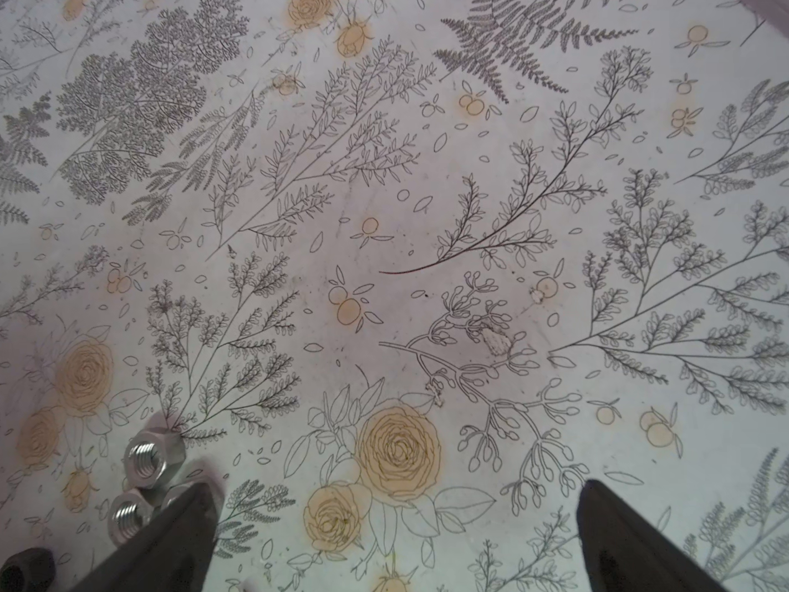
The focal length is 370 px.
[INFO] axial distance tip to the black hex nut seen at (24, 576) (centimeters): 4
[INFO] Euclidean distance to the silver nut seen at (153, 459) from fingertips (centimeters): 15
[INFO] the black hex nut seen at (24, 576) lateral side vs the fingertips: left
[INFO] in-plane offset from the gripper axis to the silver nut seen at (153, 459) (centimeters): left 12, down 6
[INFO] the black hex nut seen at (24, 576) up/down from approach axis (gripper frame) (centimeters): down 11
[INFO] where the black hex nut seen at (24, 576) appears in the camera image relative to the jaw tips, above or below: below
